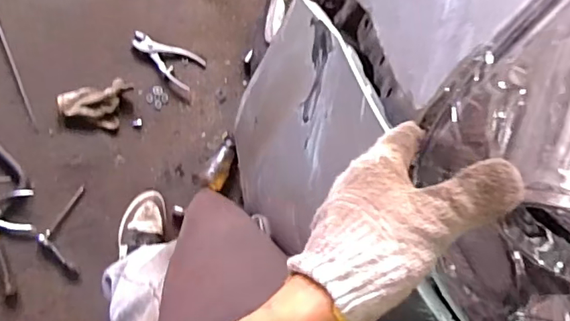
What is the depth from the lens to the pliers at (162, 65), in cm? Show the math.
Opposite edges: (131, 46), (189, 89)
True size across the line of sight ≈ 19.4 cm
Apparent size = √((189 − 131)² + (89 − 46)²) = 72 px
Focal length ≈ 510 px
Depth = focal length × true size ÷ apparent size = 510 × 19.4 ÷ 72 = 137.4 cm
